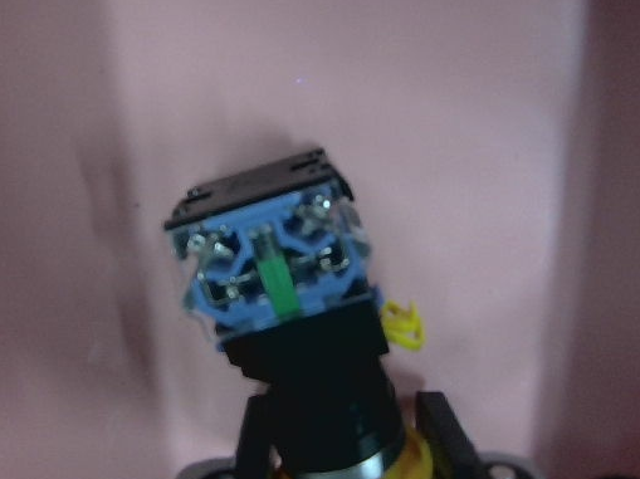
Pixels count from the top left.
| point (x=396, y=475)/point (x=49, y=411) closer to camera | Point (x=396, y=475) |
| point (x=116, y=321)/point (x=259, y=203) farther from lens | Point (x=116, y=321) |
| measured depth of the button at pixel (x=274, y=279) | 0.111 metres |
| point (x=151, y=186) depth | 0.129 metres |
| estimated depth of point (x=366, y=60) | 0.124 metres |
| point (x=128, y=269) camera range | 0.136 metres |
